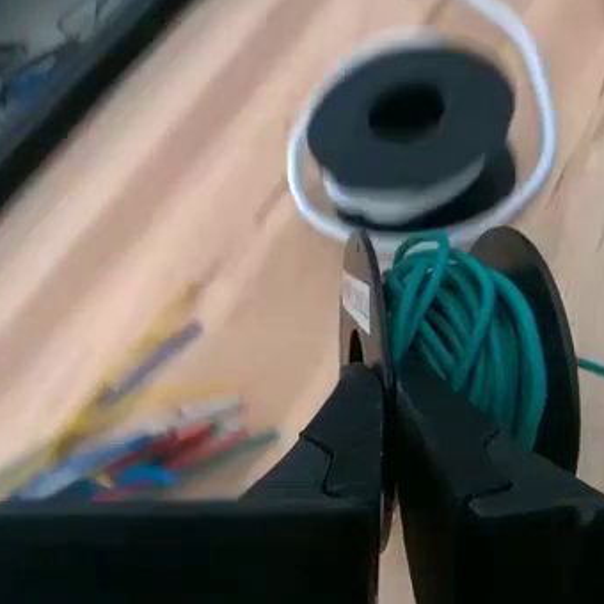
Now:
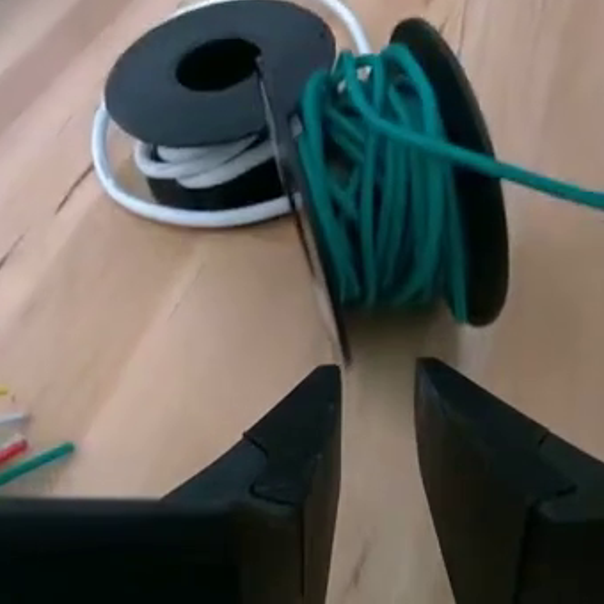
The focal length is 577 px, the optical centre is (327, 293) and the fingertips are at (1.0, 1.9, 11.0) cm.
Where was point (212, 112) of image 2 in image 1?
[395, 162]
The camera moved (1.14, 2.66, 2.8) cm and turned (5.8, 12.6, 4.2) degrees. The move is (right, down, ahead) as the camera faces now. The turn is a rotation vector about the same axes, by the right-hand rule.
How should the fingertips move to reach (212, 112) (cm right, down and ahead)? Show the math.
In image 1: (395, 162)
Lens distortion: small
Without the rotation = (395, 162) rotated by (-5.8, -12.6, -4.2) degrees = (260, 223)
Disparity in y = 223 - 112 = 111 px
Pixels from centre = 223 - 293 = -70 px
Depth = (focal length * move down - pixels from centre * move ahead) / disparity = (577 * 2.66 - (-70) * 2.8) / 111 = (1534.82 - (-196)) / 111 = 1730.82 / 111 = 15.6 cm
Right of the camera = (x - centre x) * depth / focal length = (212 - 327) * 15.6 / 577 = -3.1 cm
Down from the camera = (y - centre y) * depth / focal length = (112 - 293) * 15.6 / 577 = -4.9 cm
Offset = (right, down, depth) - fingertips = (-3.1, -4.9, 15.6) - (1.0, 1.9, 11.0) = (-4.1, -6.8, 4.6) cm
Between the fingers? no
